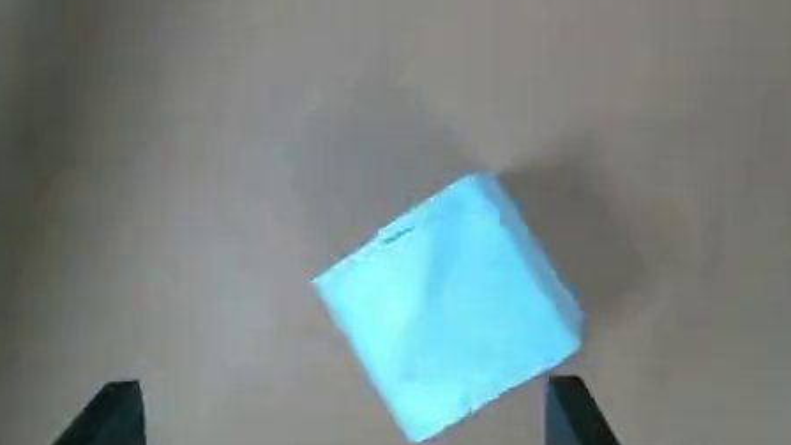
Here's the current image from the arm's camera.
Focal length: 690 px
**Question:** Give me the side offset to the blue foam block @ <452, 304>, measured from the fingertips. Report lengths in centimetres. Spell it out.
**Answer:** Right: three centimetres

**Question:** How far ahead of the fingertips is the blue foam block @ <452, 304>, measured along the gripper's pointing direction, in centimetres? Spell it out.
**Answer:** Five centimetres

